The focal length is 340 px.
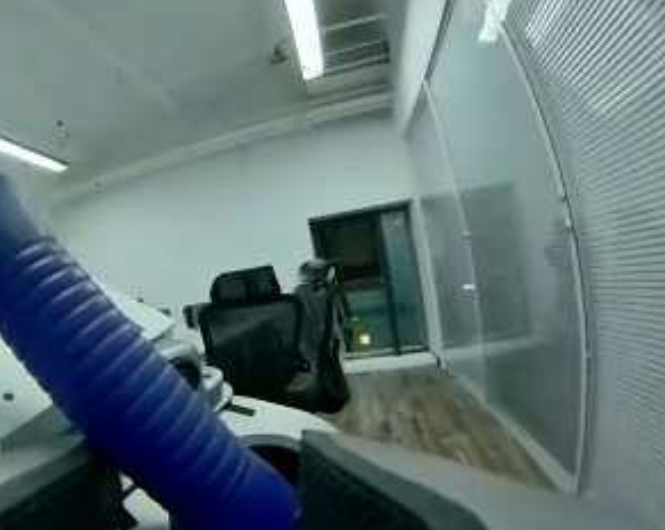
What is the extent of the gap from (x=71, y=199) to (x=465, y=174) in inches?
199.59

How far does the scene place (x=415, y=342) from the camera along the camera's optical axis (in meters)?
4.517

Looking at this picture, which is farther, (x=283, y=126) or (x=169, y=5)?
(x=283, y=126)

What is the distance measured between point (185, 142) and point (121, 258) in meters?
1.861

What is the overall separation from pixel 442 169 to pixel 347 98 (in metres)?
1.589

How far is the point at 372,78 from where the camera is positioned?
371.2 cm

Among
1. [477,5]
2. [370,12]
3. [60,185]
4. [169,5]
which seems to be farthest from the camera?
[60,185]

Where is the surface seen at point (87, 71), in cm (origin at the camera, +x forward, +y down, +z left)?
(261.4, -206.6, 234.0)

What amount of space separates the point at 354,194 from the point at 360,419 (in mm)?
2562

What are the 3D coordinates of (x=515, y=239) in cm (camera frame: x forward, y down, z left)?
(188.1, -12.8, -98.2)

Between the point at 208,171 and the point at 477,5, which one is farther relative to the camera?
the point at 208,171

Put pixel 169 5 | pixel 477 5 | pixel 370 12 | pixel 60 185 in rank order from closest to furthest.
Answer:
pixel 477 5
pixel 169 5
pixel 370 12
pixel 60 185

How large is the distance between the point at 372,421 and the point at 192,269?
2.864m

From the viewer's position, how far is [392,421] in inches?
100.01

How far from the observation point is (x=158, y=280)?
413.4 centimetres

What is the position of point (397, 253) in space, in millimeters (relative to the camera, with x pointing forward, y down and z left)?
(4467, -139, -806)

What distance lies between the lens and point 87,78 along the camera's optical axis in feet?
8.861

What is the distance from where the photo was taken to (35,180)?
12.212 ft

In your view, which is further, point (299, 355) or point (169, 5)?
point (169, 5)

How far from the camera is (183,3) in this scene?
2.422m

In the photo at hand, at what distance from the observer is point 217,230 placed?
4163 millimetres

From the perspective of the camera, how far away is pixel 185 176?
4.149 metres

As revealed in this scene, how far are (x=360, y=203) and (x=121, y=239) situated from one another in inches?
127.44
